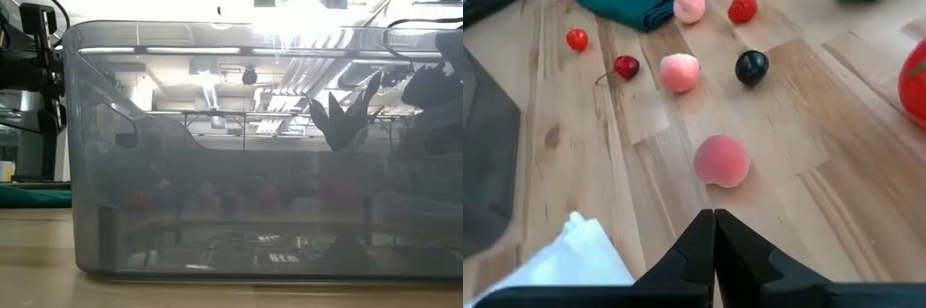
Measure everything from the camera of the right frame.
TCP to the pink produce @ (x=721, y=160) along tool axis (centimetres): 7.3
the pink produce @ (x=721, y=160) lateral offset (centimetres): right by 0.9
